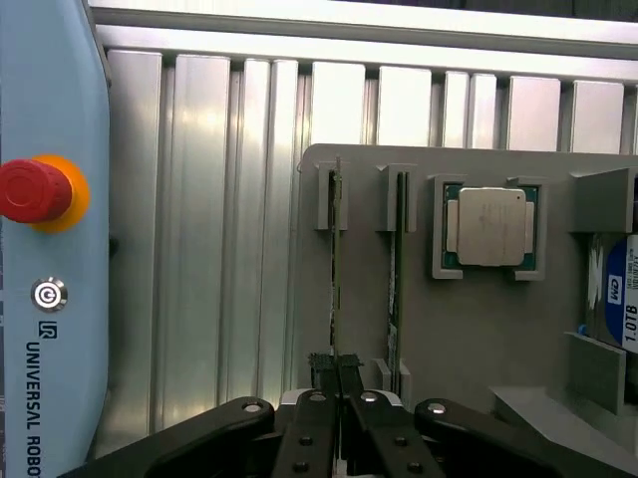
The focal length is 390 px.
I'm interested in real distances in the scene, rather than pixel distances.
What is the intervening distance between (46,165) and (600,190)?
0.278 meters

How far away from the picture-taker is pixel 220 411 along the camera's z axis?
0.318ft

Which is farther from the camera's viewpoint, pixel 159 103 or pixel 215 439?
pixel 159 103

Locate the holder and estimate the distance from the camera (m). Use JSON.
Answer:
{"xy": [530, 261], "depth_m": 0.220}

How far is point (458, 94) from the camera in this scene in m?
0.235

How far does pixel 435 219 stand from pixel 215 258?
0.128 metres

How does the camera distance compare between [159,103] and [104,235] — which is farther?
[159,103]

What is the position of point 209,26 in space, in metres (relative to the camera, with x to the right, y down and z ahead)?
(-0.064, -0.128, 0.229)

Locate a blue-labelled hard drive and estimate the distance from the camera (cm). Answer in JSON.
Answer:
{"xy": [618, 295], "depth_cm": 20.4}

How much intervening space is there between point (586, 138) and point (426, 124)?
10.0cm

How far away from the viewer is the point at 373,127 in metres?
0.236

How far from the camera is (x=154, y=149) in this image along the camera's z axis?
228 mm

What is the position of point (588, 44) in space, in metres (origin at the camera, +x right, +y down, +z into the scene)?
(0.166, -0.122, 0.238)

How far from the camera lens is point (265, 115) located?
23.2 cm

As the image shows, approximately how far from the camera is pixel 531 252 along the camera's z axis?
219mm

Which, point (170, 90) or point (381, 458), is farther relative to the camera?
point (170, 90)

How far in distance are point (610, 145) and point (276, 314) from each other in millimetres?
229

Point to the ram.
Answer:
(337, 259)

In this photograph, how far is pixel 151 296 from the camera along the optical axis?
23.1cm

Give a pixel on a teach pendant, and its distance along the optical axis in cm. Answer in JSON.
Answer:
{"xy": [51, 249], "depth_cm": 19.1}

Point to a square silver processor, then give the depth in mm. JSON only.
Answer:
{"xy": [490, 226], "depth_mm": 215}

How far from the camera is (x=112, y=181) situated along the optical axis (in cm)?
22.8
